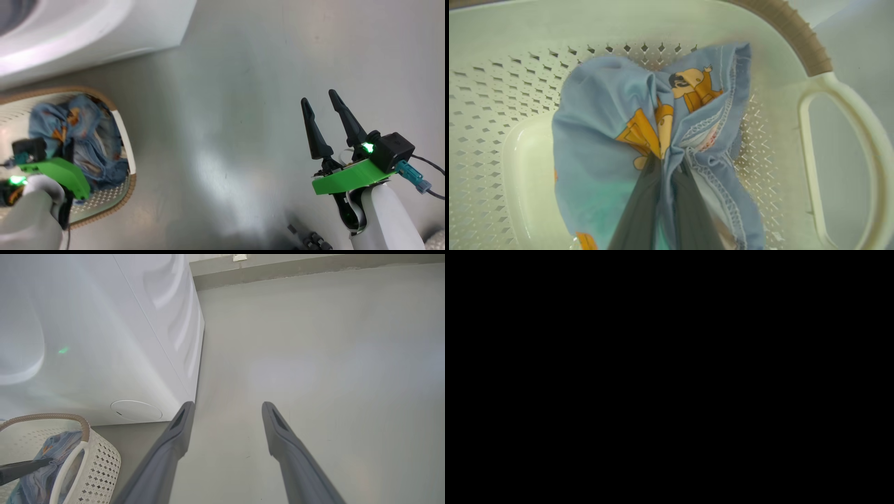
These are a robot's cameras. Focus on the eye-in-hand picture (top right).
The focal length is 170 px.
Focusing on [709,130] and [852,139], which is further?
[852,139]

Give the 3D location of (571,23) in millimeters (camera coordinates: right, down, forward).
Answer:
(-51, -51, 88)

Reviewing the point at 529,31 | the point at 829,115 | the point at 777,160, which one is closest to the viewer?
the point at 529,31

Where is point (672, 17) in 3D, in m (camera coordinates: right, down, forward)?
(0.002, -0.059, 0.096)

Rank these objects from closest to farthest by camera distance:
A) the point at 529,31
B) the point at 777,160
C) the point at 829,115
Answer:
1. the point at 529,31
2. the point at 777,160
3. the point at 829,115

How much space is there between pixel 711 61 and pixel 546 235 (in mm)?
257

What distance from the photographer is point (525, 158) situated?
194 mm

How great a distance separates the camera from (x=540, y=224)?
195mm

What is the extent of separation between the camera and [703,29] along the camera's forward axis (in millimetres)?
105

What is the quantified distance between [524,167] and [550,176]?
3.0 centimetres

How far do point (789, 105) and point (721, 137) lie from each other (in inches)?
2.00

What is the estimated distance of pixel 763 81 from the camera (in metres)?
0.119

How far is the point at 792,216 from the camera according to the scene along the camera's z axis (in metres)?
0.125

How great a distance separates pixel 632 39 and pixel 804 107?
115mm

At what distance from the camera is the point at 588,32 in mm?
98

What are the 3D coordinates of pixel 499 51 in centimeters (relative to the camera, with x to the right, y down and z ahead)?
(-9.6, -4.0, 9.3)

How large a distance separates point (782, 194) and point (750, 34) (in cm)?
12.2

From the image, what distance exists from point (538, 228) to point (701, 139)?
0.741 feet

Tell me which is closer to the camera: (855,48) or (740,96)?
(740,96)

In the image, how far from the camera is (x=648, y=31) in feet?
0.345

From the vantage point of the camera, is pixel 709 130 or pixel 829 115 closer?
pixel 709 130

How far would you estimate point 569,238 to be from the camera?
0.198 metres

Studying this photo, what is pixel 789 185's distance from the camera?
0.125 m
